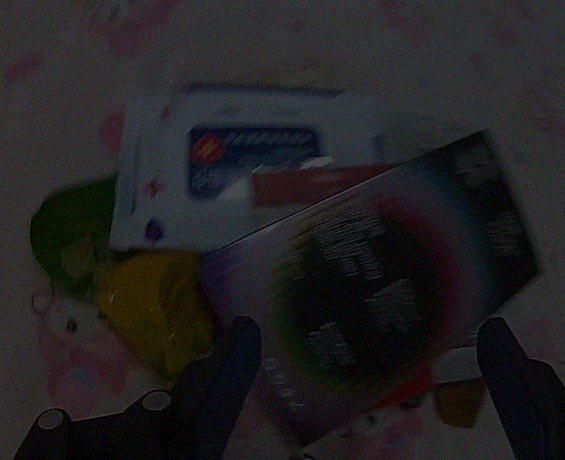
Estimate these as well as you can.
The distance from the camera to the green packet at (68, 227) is 17.6 centimetres.
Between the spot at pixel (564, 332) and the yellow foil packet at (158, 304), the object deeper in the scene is the spot at pixel (564, 332).
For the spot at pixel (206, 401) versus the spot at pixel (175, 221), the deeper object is the spot at pixel (175, 221).
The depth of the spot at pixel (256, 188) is 19.9 centimetres.
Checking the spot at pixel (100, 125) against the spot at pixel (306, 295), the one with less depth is the spot at pixel (306, 295).
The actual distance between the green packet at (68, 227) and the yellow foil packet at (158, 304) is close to 6.2 centimetres.
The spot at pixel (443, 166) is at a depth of 19.4 centimetres.
